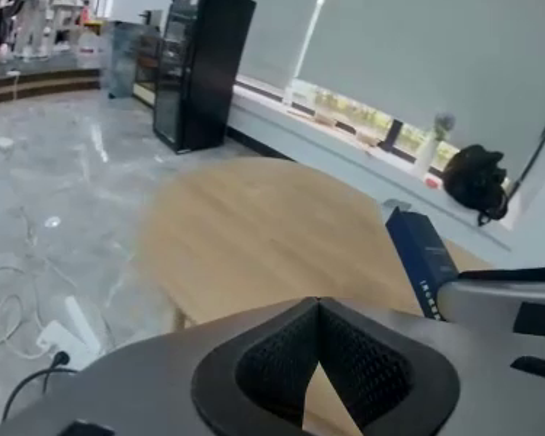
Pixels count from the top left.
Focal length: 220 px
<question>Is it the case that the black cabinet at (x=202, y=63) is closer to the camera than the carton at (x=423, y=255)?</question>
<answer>No</answer>
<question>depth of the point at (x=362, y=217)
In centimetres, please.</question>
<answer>44.2 centimetres</answer>
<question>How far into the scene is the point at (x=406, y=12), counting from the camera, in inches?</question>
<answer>31.8 inches</answer>
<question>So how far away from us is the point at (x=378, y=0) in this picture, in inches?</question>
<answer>34.0 inches</answer>
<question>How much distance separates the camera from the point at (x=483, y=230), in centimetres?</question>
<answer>90.4 centimetres</answer>
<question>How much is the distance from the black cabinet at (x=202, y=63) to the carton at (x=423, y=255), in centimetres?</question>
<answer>140.2 centimetres</answer>
